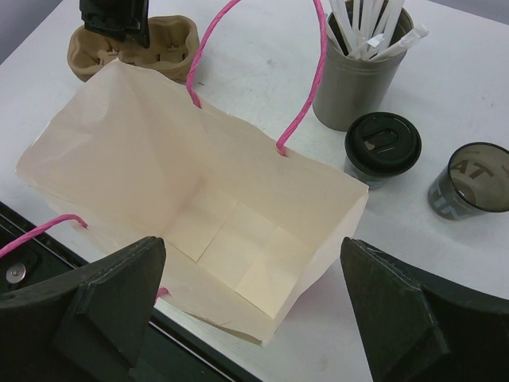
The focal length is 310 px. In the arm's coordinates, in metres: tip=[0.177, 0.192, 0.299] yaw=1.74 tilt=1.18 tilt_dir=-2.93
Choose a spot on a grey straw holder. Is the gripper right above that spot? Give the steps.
Grey straw holder: pixel (362, 72)
Going straight down, the gripper lands at: (268, 269)
Error right in the picture ~ 0.119 m
Error up in the picture ~ 0.221 m
Picture right, in the arm's axes = (cos(yaw), sin(yaw)) = (cos(1.74), sin(1.74)) = (-0.168, 0.986)
Picture up, in the arm's axes = (-sin(yaw), cos(yaw)) = (-0.986, -0.168)
Move = error right * picture right + error up * picture up = 0.119 * (-0.168, 0.986) + 0.221 * (-0.986, -0.168) = (-0.238, 0.080) m
Target = tip + move = (0.177, 0.192) + (-0.238, 0.080) = (-0.061, 0.272) m
Distance to move = sqrt((-0.238)**2 + 0.080**2) = 0.251 m
Lined up (within 0.02 m)? 0.251 >= 0.02, so no
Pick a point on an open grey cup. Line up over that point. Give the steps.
Open grey cup: pixel (475, 181)
Going straight down, the gripper lands at: (268, 269)
Error right in the picture ~ 0.287 m
Error up in the picture ~ 0.114 m
Picture right, in the arm's axes = (cos(yaw), sin(yaw)) = (cos(1.74), sin(1.74)) = (-0.168, 0.986)
Picture up, in the arm's axes = (-sin(yaw), cos(yaw)) = (-0.986, -0.168)
Move = error right * picture right + error up * picture up = 0.287 * (-0.168, 0.986) + 0.114 * (-0.986, -0.168) = (-0.161, 0.264) m
Target = tip + move = (0.177, 0.192) + (-0.161, 0.264) = (0.016, 0.456) m
Distance to move = sqrt((-0.161)**2 + 0.264**2) = 0.309 m
Lined up before the move (within 0.02 m)? 0.309 >= 0.02, so no
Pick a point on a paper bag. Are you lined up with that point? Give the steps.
Paper bag: pixel (199, 206)
Going straight down, the gripper lands at: (268, 269)
Error right in the picture ~ -0.105 m
Error up in the picture ~ 0.094 m
Picture right, in the arm's axes = (cos(yaw), sin(yaw)) = (cos(1.74), sin(1.74)) = (-0.168, 0.986)
Picture up, in the arm's axes = (-sin(yaw), cos(yaw)) = (-0.986, -0.168)
Move = error right * picture right + error up * picture up = -0.105 * (-0.168, 0.986) + 0.094 * (-0.986, -0.168) = (-0.075, -0.119) m
Target = tip + move = (0.177, 0.192) + (-0.075, -0.119) = (0.102, 0.073) m
Distance to move = sqrt((-0.075)**2 + (-0.119)**2) = 0.141 m
Lined up (within 0.02 m)? 0.141 >= 0.02, so no
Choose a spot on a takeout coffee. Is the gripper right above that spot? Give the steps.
Takeout coffee: pixel (385, 147)
Going straight down, the gripper lands at: (268, 269)
Error right in the picture ~ 0.144 m
Error up in the picture ~ 0.135 m
Picture right, in the arm's axes = (cos(yaw), sin(yaw)) = (cos(1.74), sin(1.74)) = (-0.168, 0.986)
Picture up, in the arm's axes = (-sin(yaw), cos(yaw)) = (-0.986, -0.168)
Move = error right * picture right + error up * picture up = 0.144 * (-0.168, 0.986) + 0.135 * (-0.986, -0.168) = (-0.157, 0.119) m
Target = tip + move = (0.177, 0.192) + (-0.157, 0.119) = (0.020, 0.311) m
Distance to move = sqrt((-0.157)**2 + 0.119**2) = 0.197 m
Lined up (within 0.02 m)? 0.197 >= 0.02, so no
